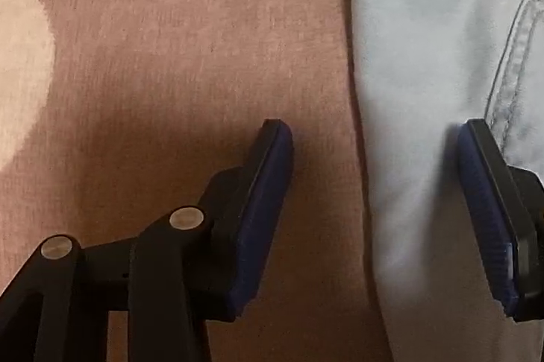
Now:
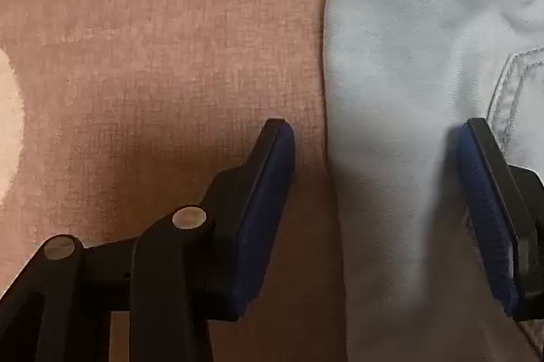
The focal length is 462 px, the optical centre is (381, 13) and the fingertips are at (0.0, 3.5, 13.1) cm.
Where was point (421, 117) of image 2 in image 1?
[439, 47]
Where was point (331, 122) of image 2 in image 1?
[357, 49]
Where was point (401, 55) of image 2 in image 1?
out of view
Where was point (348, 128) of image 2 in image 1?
[373, 54]
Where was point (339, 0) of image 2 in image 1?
out of view
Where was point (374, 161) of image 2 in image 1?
[398, 87]
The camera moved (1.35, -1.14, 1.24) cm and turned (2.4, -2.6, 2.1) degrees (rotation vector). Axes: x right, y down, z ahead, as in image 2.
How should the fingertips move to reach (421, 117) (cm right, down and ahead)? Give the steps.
In image 1: (439, 47)
Lens distortion: small
Without the rotation = (439, 47) rotated by (-2.4, 2.6, -2.1) degrees = (462, 64)
Shift in y = 64 - 117 = -53 px
Pixels from centre = 64 - 13 = 51 px
Depth = (focal length * move down - pixels from centre * move ahead) / shift = (462 * (-1.14) - 51 * 1.24) / (-53) = (-526.68 - 63.24) / (-53) = -589.92 / (-53) = 11.1 cm
Right of the camera = (x - centre x) * depth / focal length = (421 - 381) * 11.1 / 462 = 1.0 cm
Down from the camera = (y - centre y) * depth / focal length = (117 - 13) * 11.1 / 462 = 2.5 cm
From the fingertips = (right, down, depth) - fingertips = (1.0, 2.5, 11.1) - (0.0, 3.5, 13.1) = (1.0, -1.0, -2.0) cm
Between the fingers? maybe
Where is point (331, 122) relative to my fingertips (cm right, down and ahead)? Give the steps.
In image 1: (357, 49)
Lens distortion: small
Without the rotation = (357, 49) rotated by (-2.4, 2.6, -2.1) degrees = (380, 69)
Shift in y = 69 - 122 = -53 px
Pixels from centre = 69 - 13 = 56 px
Depth = (focal length * move down - pixels from centre * move ahead) / shift = (462 * (-1.14) - 56 * 1.24) / (-53) = (-526.68 - 69.44) / (-53) = -596.12 / (-53) = 11.2 cm
Right of the camera = (x - centre x) * depth / focal length = (331 - 381) * 11.2 / 462 = -1.2 cm
Down from the camera = (y - centre y) * depth / focal length = (122 - 13) * 11.2 / 462 = 2.6 cm
From the fingertips = (right, down, depth) - fingertips = (-1.2, 2.6, 11.2) - (0.0, 3.5, 13.1) = (-1.2, -0.9, -1.9) cm
Between the fingers? maybe
